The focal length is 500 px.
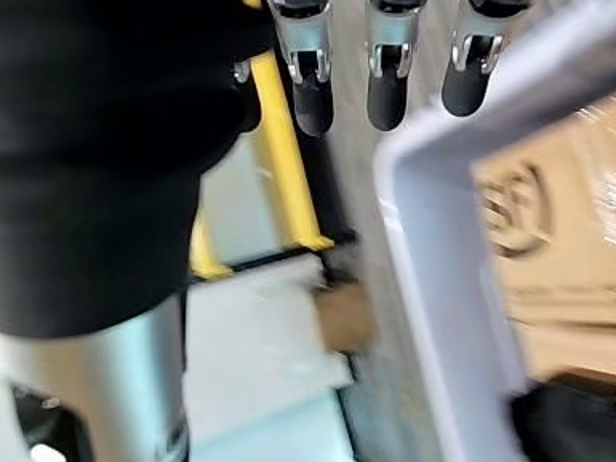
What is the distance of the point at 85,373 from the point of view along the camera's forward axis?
7.1 cm

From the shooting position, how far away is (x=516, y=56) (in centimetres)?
30.7

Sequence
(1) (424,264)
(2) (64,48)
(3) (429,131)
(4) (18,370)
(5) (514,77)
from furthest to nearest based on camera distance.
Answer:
1. (1) (424,264)
2. (3) (429,131)
3. (5) (514,77)
4. (4) (18,370)
5. (2) (64,48)

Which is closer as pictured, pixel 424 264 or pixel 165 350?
pixel 165 350

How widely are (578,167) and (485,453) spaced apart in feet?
1.045

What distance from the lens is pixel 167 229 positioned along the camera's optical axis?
6.5 centimetres

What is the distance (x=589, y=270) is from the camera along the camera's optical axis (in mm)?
331

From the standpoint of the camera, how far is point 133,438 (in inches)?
3.18

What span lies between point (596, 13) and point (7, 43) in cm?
29.7

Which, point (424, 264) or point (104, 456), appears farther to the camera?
point (424, 264)

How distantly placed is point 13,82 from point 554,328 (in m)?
0.443

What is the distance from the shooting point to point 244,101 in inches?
2.68

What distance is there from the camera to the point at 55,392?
7.2 centimetres

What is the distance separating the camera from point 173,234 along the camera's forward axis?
0.067 m

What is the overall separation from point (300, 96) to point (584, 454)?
399 millimetres

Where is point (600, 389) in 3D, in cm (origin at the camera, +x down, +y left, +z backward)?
(11.9, -22.0, -37.5)

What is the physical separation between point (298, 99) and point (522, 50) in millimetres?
199

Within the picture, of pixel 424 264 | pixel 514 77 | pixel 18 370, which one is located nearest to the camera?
pixel 18 370

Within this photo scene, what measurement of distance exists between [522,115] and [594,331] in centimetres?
17.4

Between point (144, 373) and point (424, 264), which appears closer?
point (144, 373)

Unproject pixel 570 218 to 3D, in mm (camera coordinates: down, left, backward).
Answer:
(-8, -178, -333)

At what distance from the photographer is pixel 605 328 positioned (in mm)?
365

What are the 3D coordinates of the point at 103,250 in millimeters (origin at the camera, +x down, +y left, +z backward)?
(2, 24, -61)
